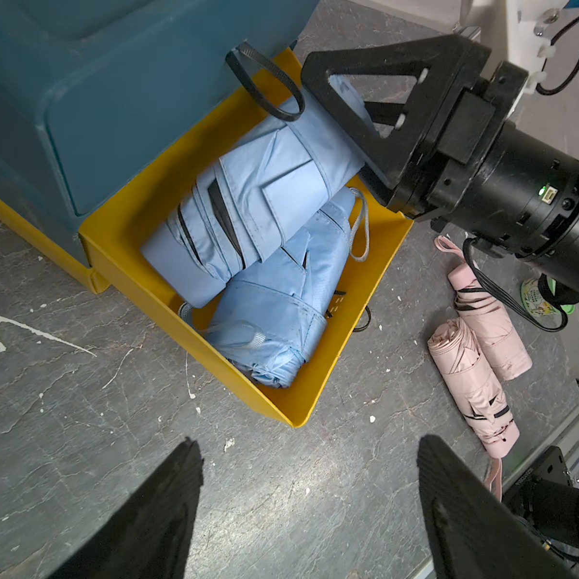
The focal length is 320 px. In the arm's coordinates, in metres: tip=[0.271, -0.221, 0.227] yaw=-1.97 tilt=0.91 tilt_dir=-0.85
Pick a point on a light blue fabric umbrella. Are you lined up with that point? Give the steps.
Light blue fabric umbrella: pixel (270, 182)
Going straight down, the gripper lands at: (186, 417)
Gap right in the image: about 0.003 m
Gap up in the image: about 0.119 m
Image right, in the arm's axes = (cos(yaw), sin(yaw)) = (cos(-1.97), sin(-1.97)) = (-0.389, -0.921)
Image up, in the arm's axes = (-sin(yaw), cos(yaw)) = (0.921, -0.389)
Move = gap right * image right + gap up * image up = 0.003 * (-0.389, -0.921) + 0.119 * (0.921, -0.389) = (0.108, -0.049) m
Target = tip + move = (0.271, -0.221) + (0.108, -0.049) = (0.379, -0.270) m
Distance to move = sqrt(0.108^2 + (-0.049)^2) = 0.119 m
Lined up (within 0.02 m)? 0.119 >= 0.02, so no
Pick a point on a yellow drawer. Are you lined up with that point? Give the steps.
Yellow drawer: pixel (119, 270)
Going straight down, the gripper lands at: (186, 417)
Gap right in the image: about -0.059 m
Gap up in the image: about 0.072 m
Image right, in the arm's axes = (cos(yaw), sin(yaw)) = (cos(-1.97), sin(-1.97)) = (-0.389, -0.921)
Image up, in the arm's axes = (-sin(yaw), cos(yaw)) = (0.921, -0.389)
Move = gap right * image right + gap up * image up = -0.059 * (-0.389, -0.921) + 0.072 * (0.921, -0.389) = (0.089, 0.026) m
Target = tip + move = (0.271, -0.221) + (0.089, 0.026) = (0.360, -0.195) m
Distance to move = sqrt(0.089^2 + 0.026^2) = 0.093 m
Lined up (within 0.02 m)? 0.093 >= 0.02, so no
